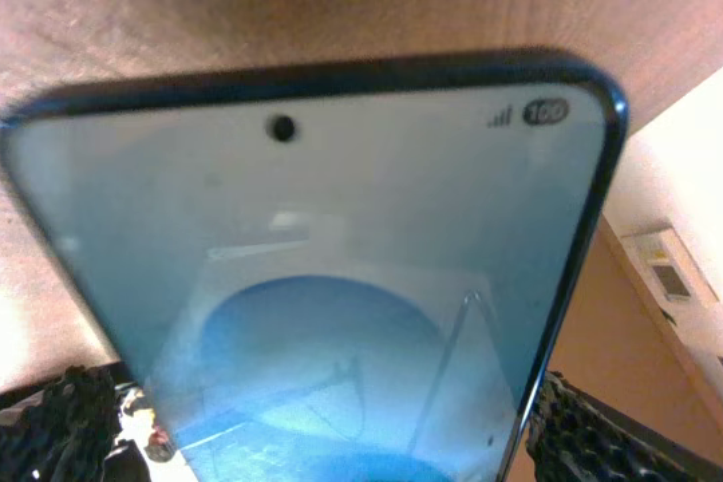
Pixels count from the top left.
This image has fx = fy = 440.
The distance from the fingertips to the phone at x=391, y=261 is 4 cm.
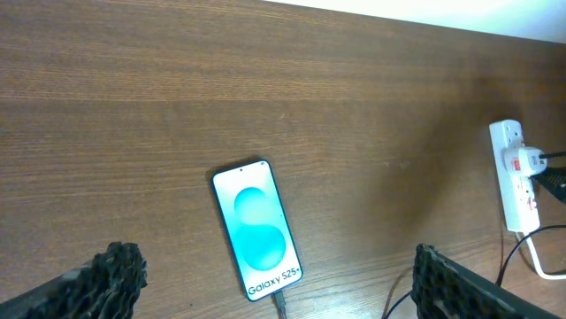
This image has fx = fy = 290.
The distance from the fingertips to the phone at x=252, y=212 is 26 cm.
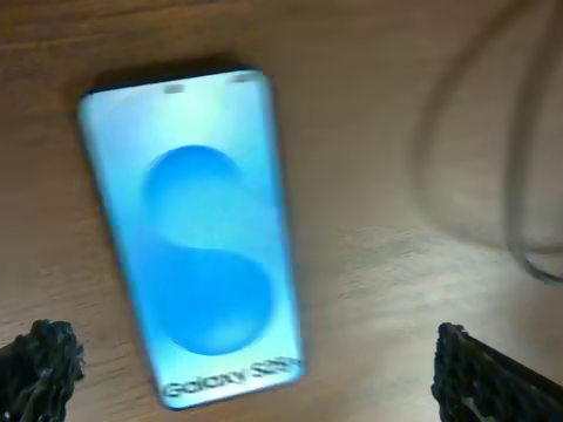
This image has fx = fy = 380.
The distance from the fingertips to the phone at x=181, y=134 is 9 cm.
